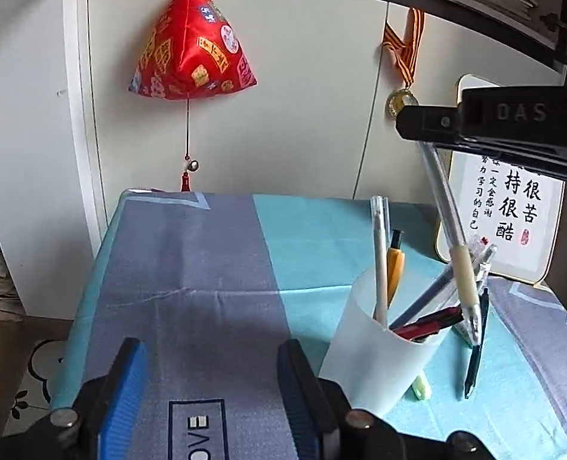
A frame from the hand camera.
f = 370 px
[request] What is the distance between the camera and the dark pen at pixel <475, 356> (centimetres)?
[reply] 28.8 cm
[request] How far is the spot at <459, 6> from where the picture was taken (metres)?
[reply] 0.585 m
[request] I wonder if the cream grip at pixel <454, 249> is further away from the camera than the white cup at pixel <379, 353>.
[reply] no
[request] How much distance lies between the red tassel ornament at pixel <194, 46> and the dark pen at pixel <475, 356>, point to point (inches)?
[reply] 18.7 in
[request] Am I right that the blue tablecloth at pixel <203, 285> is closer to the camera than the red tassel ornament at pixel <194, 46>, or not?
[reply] yes
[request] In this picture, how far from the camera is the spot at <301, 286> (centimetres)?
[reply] 35.2 cm
